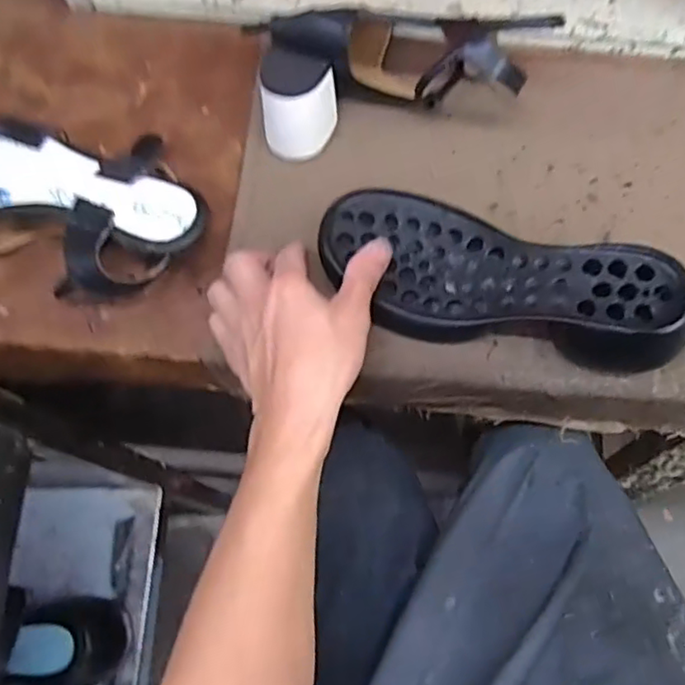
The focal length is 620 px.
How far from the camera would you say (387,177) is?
1.588 feet

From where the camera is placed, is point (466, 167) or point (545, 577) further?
point (466, 167)

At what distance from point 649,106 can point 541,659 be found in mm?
432

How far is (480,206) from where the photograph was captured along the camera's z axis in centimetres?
46.2

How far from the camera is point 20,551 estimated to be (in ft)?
2.112

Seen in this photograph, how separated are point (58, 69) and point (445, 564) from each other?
1.618 feet

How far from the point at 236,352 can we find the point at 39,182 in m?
0.189

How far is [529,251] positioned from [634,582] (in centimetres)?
24.9

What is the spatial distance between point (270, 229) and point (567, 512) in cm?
30.4

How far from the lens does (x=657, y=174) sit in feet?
1.504

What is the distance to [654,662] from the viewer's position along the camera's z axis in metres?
0.405

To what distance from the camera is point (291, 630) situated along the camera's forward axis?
0.340 m

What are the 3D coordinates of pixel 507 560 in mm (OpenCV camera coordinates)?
(123, 161, 441)

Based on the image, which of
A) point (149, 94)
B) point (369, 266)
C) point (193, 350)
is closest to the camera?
point (369, 266)

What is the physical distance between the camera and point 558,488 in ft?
1.475

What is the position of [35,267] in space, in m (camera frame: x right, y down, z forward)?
(-0.214, -0.052, 0.484)

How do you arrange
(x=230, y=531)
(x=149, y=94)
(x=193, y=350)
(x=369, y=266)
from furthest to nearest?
1. (x=149, y=94)
2. (x=193, y=350)
3. (x=369, y=266)
4. (x=230, y=531)

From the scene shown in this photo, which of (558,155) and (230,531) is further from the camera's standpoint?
(558,155)

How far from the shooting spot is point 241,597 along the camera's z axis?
0.326 meters

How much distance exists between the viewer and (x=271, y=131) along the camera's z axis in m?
0.481

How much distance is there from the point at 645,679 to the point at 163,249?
1.441 feet

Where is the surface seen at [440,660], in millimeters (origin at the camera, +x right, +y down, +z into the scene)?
(71, 224, 427)

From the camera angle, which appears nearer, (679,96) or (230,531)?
(230,531)
